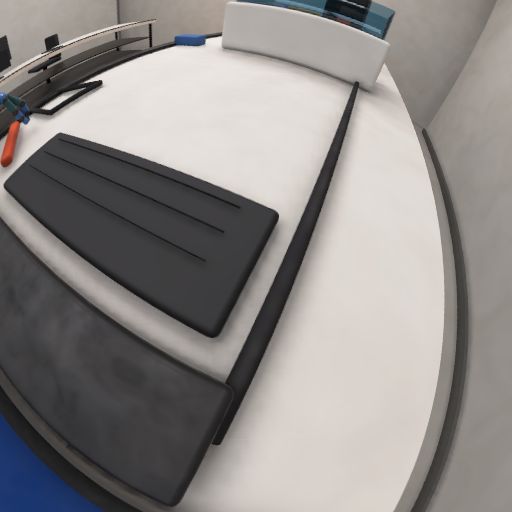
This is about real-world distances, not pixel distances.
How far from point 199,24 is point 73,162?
483.1cm

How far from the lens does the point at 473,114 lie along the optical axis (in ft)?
4.63

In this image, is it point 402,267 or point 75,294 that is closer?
point 75,294

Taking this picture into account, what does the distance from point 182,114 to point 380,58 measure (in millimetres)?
696

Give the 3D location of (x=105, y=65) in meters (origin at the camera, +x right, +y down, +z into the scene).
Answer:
(-0.521, -0.659, 0.494)

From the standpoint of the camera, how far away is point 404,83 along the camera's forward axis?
7.854ft

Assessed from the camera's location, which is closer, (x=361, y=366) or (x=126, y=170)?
(x=361, y=366)

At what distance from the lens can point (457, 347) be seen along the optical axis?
1022mm

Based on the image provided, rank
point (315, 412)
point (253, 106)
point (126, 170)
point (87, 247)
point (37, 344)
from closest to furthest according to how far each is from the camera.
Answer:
point (37, 344), point (315, 412), point (87, 247), point (126, 170), point (253, 106)

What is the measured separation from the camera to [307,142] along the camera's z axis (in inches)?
14.14

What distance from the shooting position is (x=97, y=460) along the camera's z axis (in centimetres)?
8.8

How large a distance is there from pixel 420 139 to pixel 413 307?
3.58 metres

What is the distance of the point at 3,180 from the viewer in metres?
0.23

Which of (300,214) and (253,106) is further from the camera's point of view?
(253,106)

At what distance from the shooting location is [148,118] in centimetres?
34.1

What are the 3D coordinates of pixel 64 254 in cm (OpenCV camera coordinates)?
(-21.4, -0.2, 20.0)

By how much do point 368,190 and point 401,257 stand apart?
0.388 feet

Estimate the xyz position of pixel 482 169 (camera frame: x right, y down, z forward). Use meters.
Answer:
(2.004, -0.765, 1.267)

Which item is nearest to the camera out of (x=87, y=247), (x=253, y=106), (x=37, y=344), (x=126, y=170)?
(x=37, y=344)

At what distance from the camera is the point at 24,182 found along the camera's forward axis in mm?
216

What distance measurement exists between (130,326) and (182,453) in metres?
0.12

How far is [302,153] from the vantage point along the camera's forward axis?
0.34m

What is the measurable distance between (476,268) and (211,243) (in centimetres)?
188.7
